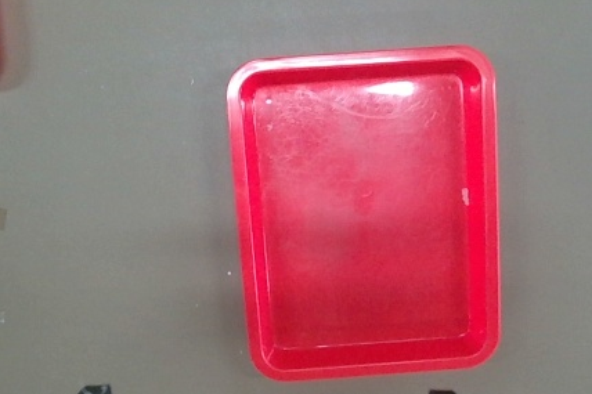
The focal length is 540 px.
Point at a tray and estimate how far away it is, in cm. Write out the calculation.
Location: (365, 149)
Endpoints: (358, 54), (380, 374)
Apparent span = sqrt((380 - 358)^2 + (374 - 54)^2) = 321 px
Actual span: about 32.9 cm
Distance from the camera = focal length * actual span / apparent span = 540 * 32.9 / 321 = 55.3 cm
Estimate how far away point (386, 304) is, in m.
0.58
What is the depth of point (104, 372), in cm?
59.1
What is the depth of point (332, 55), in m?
0.52
